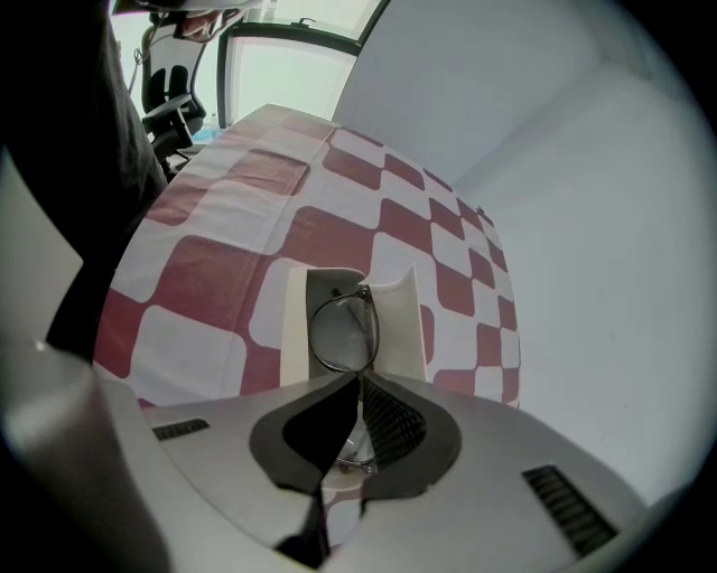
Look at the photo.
Please compare the surface at 461,309 and the surface at 350,313 and say which is nearer to the camera. Reply in plain English.
=> The surface at 461,309 and the surface at 350,313 differ in depth, and the closer of them is the surface at 350,313.
In this picture, how far from the camera is the red-and-white checked tablecloth seen at 223,259? No need to be exact. Reply in plain English.
=> The scene depth at the red-and-white checked tablecloth seen at 223,259 is 12 cm.
What's the z-distance of the surface at 331,213 from the camera? No need to be exact. Reply in plain English.
=> Looking through the camera, the surface at 331,213 is about 17 cm away.
Depth-wise, how much farther is the surface at 454,225 than the surface at 313,132? No need to be exact. Reply in plain English.
=> In this image, the surface at 454,225 is behind the surface at 313,132 by roughly 7 cm.
What distance is the surface at 352,309 from the camera at? No need to be exact. Reply in plain English.
=> The distance between the lens and the surface at 352,309 is 14 cm.
What distance is the surface at 251,165 from the camera at? No need to be exact. Reply in plain English.
=> The surface at 251,165 sits 15 cm from the camera.
